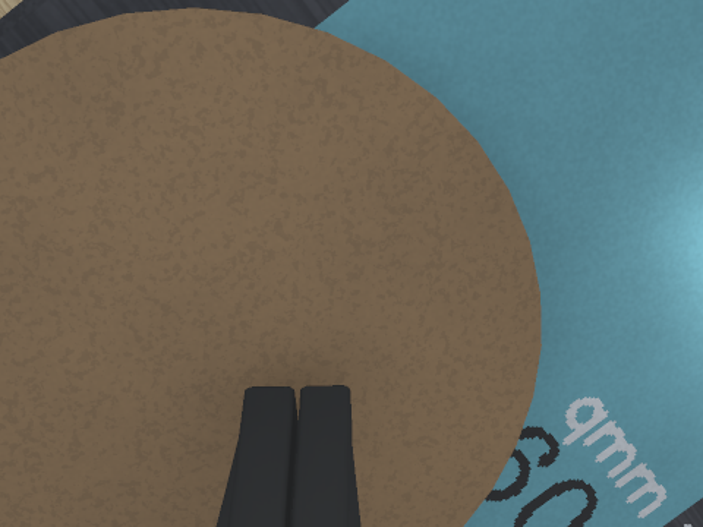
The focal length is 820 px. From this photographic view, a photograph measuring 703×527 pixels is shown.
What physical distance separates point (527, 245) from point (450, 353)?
0.061 ft

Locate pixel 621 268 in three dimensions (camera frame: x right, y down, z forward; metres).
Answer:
(0.040, 0.001, 0.120)

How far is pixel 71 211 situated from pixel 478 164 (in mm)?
52

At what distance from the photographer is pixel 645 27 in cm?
11.0

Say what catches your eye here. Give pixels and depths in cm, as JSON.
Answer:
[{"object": "coaster", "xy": [204, 277], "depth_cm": 10.7}]

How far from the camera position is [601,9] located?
0.108 metres

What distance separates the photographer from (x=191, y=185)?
10.4 centimetres

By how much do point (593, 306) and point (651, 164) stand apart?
2.2 cm

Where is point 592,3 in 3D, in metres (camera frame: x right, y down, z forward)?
(0.032, -0.034, 0.108)

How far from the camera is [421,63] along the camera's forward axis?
0.351 ft

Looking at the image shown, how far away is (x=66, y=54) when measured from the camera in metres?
0.097

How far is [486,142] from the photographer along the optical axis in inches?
4.39

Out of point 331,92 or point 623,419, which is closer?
point 331,92

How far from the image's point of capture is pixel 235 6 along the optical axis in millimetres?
102

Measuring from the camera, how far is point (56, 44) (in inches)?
3.81
